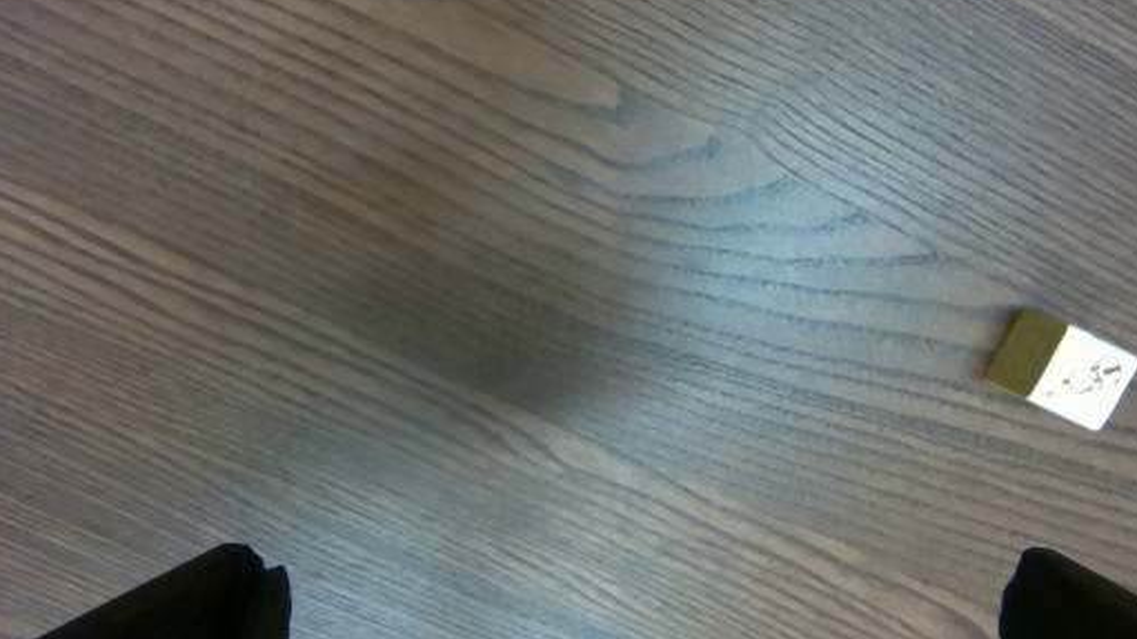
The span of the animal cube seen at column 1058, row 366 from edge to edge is three centimetres.
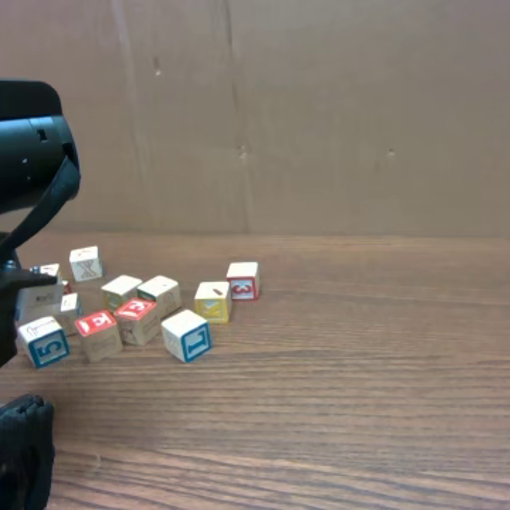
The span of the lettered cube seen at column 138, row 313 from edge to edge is four centimetres.
